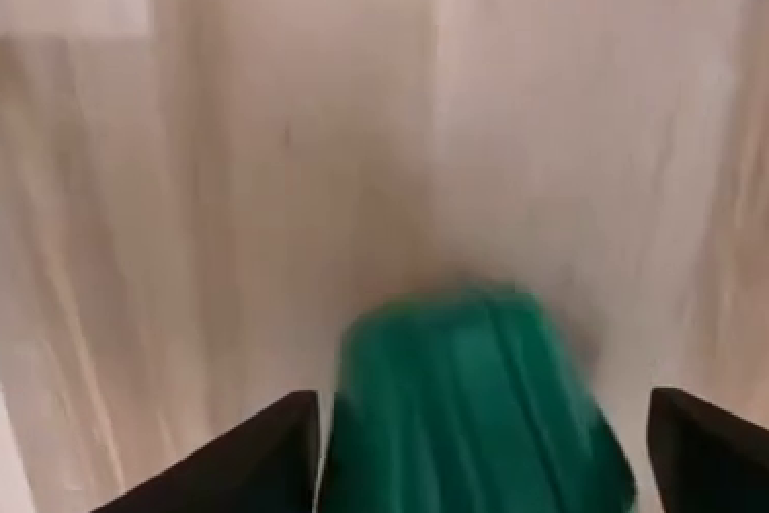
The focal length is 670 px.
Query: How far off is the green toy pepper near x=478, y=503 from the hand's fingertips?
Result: The green toy pepper near x=478, y=503 is 24 mm away.
